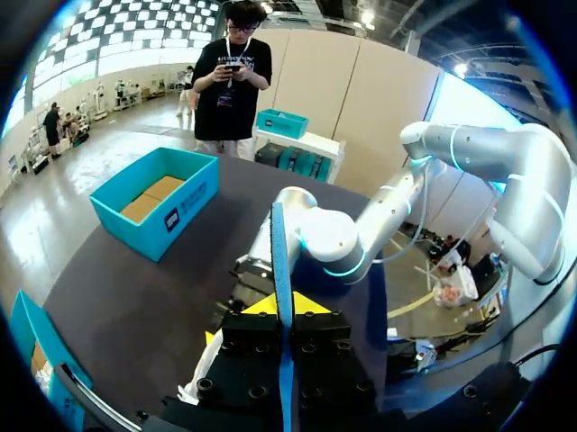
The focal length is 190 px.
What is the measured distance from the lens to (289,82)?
1656 millimetres

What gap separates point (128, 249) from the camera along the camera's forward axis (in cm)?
41.0

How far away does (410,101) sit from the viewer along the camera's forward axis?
1210 millimetres

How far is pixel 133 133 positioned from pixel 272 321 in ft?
16.379

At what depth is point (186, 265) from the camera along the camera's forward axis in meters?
0.436

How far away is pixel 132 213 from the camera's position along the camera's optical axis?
499 millimetres

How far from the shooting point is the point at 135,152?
94.81 inches

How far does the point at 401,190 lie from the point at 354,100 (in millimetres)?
1604

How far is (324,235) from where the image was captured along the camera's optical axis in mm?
331

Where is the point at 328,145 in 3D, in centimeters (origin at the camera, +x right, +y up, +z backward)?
(36.2, 65.6, -155.2)

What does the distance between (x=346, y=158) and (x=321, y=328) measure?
2.048 m

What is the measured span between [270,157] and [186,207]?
1255 millimetres

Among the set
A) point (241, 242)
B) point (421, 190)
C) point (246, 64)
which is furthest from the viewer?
point (246, 64)

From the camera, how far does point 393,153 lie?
1617 mm

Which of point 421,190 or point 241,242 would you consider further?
point 241,242

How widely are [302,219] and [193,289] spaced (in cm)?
30.6

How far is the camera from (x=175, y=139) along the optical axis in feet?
9.583

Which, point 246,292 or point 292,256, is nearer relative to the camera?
point 246,292

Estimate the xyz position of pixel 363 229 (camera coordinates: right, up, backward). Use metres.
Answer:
(0.164, -0.019, -0.386)

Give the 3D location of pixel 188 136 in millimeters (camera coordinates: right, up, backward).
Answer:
(-1893, 1618, -3068)

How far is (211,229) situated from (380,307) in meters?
0.550

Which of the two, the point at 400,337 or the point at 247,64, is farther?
the point at 400,337

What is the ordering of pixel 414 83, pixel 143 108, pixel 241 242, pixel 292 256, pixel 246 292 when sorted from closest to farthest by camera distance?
pixel 246 292 < pixel 292 256 < pixel 241 242 < pixel 414 83 < pixel 143 108
